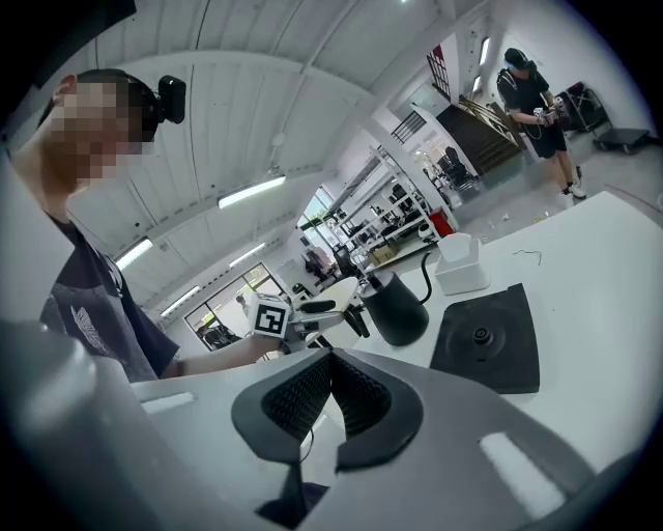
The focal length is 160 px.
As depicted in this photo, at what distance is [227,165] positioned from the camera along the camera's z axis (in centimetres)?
167.2

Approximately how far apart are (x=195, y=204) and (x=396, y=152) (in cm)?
337.7

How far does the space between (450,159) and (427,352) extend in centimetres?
553.9

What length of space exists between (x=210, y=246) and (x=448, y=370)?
13.428 ft

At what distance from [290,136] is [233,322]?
5119mm

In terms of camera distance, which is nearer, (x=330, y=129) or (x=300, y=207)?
(x=330, y=129)

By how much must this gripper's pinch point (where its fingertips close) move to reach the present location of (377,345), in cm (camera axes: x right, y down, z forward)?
(13.3, 15.6, 29.5)

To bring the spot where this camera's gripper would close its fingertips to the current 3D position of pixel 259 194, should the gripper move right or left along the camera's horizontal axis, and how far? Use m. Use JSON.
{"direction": "left", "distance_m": 1.451}

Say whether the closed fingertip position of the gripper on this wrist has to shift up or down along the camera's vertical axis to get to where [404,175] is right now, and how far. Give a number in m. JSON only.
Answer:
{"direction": "up", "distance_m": 1.784}

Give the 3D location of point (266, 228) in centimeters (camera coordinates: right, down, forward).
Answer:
(-185.3, -118.6, 416.9)

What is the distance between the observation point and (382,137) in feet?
7.338

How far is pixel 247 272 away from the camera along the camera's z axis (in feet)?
15.362

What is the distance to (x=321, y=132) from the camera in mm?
2303

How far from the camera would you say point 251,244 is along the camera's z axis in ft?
13.423

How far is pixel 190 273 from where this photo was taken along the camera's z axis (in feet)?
9.717

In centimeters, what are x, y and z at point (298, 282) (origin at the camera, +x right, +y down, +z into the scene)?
(-110.3, 40.4, 511.3)

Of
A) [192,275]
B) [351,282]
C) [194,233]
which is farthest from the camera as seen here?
[192,275]

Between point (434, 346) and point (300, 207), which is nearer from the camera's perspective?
point (434, 346)

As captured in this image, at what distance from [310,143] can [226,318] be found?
17.132ft

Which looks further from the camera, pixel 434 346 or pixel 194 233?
pixel 194 233

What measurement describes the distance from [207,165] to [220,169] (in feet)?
0.717

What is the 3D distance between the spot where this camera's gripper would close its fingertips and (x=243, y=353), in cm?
29.3

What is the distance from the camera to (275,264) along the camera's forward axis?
486.6 cm

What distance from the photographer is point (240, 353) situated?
29.1 cm

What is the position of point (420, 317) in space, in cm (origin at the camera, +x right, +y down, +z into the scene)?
(20.3, 10.9, 32.5)

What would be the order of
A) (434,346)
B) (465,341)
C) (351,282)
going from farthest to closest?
(351,282), (434,346), (465,341)

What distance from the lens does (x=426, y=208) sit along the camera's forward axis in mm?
2451
